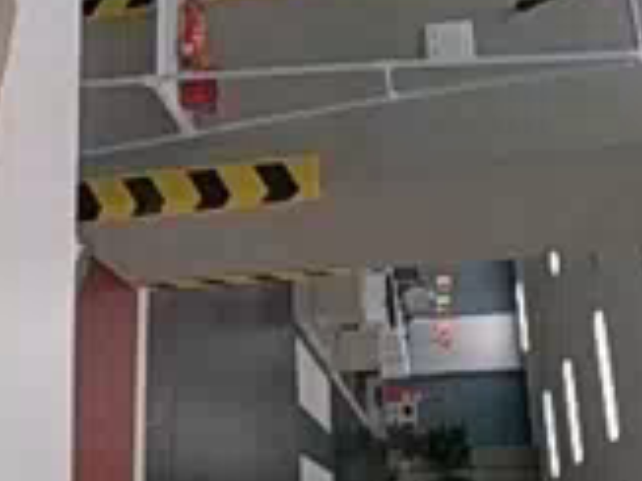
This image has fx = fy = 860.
Input: Work out how far the spot at pixel [513, 41] is from the camera's viewpoint. Give it in feet. Format: JSON
Output: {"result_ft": 7.7}
Input: What's the depth to the spot at pixel [577, 151]? Give it in feet. Format: JSON
Output: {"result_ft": 7.4}
Input: So how far away from us is the spot at pixel [510, 463] in this picture? Give it in feet. Format: JSON
Output: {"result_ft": 45.0}
Input: Quick one: depth of the spot at pixel [277, 388]? Give it in feet. Format: JSON
Output: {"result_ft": 19.6}
Input: The spot at pixel [194, 443] is how far from the camera? Give it in feet. Format: JSON
Output: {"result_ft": 12.4}
